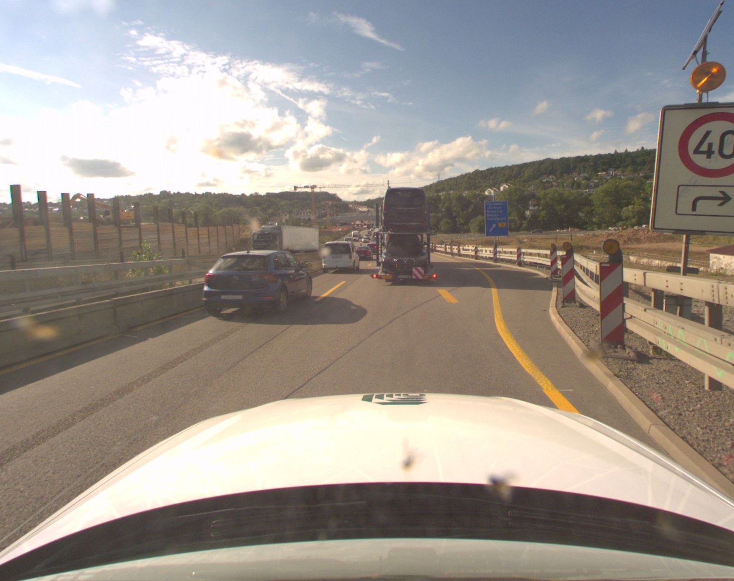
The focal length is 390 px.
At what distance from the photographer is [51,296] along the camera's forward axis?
27.8 feet

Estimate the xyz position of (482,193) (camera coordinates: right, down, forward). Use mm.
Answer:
(9969, -8255, 32429)

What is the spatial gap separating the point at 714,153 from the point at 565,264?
4.60 meters

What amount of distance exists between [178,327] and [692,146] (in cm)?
866

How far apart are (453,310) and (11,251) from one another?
25.7 m

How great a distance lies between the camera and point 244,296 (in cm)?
826

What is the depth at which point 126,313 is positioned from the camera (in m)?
7.69

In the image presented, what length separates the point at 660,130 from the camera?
4.68 m

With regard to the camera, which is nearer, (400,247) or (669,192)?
(669,192)

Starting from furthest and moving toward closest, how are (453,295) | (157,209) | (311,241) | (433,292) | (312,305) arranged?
(311,241) → (157,209) → (433,292) → (453,295) → (312,305)

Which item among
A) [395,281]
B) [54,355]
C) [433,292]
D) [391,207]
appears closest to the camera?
[54,355]

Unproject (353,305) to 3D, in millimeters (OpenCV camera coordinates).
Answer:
(-305, 350, 9908)

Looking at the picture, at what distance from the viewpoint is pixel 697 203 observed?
4.66 m

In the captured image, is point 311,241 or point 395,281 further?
point 311,241

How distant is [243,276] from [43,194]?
94.5 feet

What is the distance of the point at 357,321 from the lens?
7794mm

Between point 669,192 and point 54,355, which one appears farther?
point 54,355

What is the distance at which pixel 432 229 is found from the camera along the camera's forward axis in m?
15.8

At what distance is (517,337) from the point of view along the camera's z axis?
6.19m

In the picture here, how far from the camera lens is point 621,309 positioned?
5.00 metres

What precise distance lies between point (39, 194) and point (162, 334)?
29.0m

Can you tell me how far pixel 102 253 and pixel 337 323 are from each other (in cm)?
3404

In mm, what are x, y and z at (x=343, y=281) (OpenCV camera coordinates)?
(-968, -421, 16841)
